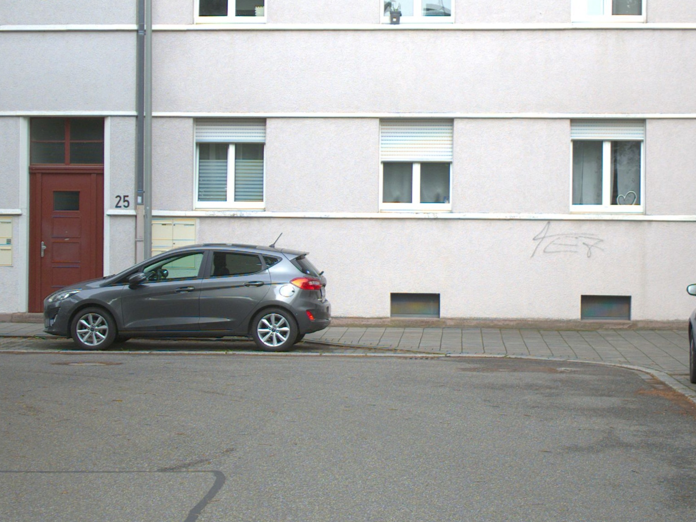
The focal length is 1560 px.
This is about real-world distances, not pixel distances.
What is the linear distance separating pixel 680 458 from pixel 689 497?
1894 mm

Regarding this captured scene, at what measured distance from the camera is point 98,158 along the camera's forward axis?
2566cm

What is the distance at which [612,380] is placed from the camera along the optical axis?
1717 cm

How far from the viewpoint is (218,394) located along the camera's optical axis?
14.9m

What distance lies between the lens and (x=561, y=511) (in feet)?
29.1

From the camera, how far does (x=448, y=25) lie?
82.1 ft

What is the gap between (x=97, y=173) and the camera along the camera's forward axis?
2564 cm

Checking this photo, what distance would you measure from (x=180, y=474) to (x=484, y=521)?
7.86ft

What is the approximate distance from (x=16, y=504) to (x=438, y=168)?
56.0 ft

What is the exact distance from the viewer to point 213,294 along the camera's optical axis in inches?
837

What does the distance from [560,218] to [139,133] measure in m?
6.93

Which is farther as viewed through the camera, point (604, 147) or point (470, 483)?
point (604, 147)

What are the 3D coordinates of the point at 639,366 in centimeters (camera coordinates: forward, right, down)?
(1927, 358, 128)

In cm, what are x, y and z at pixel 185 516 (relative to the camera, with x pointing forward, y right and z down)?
(848, -88, 138)

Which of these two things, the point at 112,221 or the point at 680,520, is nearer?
the point at 680,520

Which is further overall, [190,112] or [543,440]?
[190,112]

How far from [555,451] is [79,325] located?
11.3 metres

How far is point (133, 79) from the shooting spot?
83.2ft

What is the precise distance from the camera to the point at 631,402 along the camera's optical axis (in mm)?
14988

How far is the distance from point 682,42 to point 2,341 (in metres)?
11.5

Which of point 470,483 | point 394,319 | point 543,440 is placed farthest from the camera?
point 394,319

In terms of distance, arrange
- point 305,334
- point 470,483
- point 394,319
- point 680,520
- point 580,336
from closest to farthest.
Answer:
1. point 680,520
2. point 470,483
3. point 305,334
4. point 580,336
5. point 394,319

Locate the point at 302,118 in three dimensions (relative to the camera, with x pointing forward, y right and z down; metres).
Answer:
(25.20, -0.73, -2.28)
